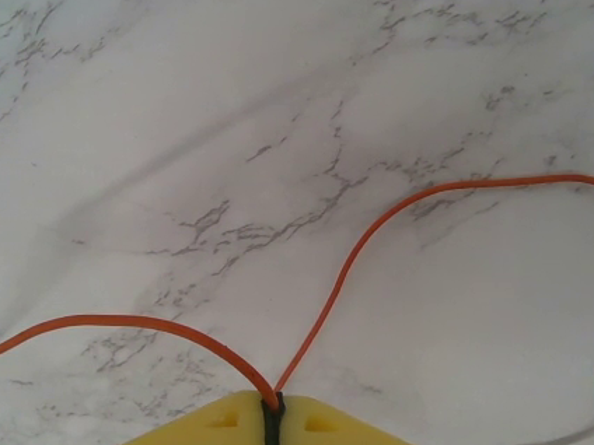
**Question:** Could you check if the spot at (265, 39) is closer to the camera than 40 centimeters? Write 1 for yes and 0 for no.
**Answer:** 1

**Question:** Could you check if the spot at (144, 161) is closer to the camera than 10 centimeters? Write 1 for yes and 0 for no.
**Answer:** 0

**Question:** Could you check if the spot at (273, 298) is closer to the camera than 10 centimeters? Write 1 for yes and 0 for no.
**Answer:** 0

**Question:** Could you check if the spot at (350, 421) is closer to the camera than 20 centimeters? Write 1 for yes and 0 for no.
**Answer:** 1

